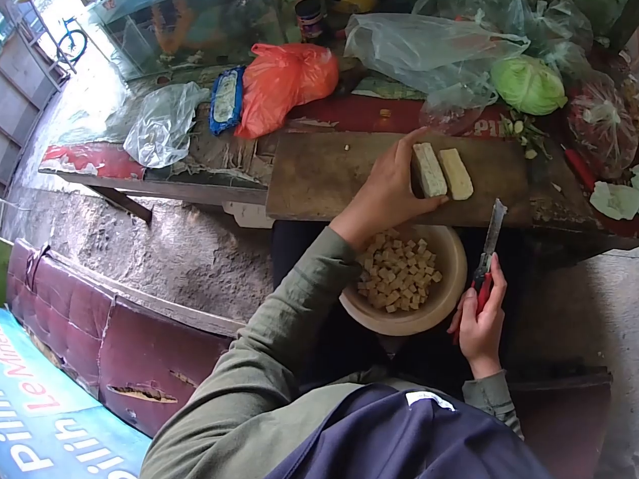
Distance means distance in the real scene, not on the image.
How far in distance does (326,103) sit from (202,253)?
0.966 meters

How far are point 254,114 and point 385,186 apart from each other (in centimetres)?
29.0

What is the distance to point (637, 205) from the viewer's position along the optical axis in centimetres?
36.3

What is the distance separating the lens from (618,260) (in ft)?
2.902

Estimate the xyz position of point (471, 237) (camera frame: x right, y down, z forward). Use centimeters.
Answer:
(27.8, -0.2, 52.3)

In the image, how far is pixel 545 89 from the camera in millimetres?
390

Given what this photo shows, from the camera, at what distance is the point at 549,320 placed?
2.979 feet

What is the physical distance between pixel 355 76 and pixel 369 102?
0.238ft

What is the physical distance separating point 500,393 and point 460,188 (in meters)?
0.315

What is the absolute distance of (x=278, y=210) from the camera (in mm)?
488

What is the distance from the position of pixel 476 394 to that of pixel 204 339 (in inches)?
26.56

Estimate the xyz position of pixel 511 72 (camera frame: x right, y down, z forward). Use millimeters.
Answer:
(327, -302, 413)

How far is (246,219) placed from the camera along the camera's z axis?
104.0 centimetres

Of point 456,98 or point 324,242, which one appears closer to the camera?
point 324,242

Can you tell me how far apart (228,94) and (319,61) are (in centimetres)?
20.9

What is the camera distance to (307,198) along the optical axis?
1.566 feet

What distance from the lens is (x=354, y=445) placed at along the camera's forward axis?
196 mm

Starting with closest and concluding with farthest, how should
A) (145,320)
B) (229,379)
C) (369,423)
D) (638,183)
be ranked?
1. (369,423)
2. (229,379)
3. (638,183)
4. (145,320)

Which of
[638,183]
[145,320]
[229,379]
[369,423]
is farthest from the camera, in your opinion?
[145,320]

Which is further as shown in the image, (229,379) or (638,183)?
(638,183)

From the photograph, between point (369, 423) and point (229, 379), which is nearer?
point (369, 423)

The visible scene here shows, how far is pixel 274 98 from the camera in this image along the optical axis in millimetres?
502

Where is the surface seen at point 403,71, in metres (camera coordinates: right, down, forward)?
(0.143, -0.310, 0.495)
